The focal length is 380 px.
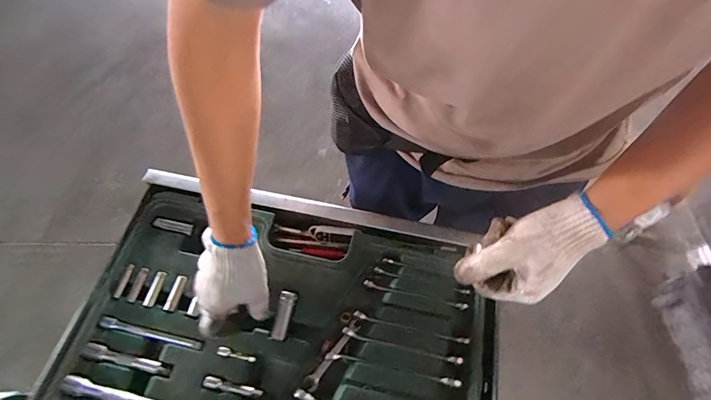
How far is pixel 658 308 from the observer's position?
1.416 m

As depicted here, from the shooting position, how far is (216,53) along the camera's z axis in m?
0.359

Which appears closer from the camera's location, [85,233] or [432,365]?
[432,365]

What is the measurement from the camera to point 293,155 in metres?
1.807

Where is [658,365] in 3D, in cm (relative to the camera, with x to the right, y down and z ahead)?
(108.3, 58.9, 137.2)

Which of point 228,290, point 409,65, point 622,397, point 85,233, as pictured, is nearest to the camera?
point 409,65

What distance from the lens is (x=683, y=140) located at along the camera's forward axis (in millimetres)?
332

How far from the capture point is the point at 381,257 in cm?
61.1

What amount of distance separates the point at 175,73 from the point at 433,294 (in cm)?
45.5

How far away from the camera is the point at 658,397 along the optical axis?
1.318 m

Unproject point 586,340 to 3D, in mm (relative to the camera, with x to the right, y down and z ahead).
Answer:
(832, 507, 1386)

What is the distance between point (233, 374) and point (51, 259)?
141.9 cm

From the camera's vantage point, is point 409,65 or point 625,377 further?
point 625,377

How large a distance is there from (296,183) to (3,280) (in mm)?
1131

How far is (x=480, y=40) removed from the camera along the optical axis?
0.238 metres

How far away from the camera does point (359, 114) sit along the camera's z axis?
55.9 centimetres

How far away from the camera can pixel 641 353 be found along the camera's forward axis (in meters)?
1.390

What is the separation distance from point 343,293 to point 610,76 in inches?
17.29

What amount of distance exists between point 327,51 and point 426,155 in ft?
5.498

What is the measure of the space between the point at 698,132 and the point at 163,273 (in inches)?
26.40

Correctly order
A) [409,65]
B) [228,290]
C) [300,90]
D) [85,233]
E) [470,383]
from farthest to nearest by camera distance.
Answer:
[300,90] → [85,233] → [470,383] → [228,290] → [409,65]

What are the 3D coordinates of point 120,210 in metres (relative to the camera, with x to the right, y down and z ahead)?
(-1.022, 0.046, 1.671)

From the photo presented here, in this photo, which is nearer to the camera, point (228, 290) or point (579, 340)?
point (228, 290)
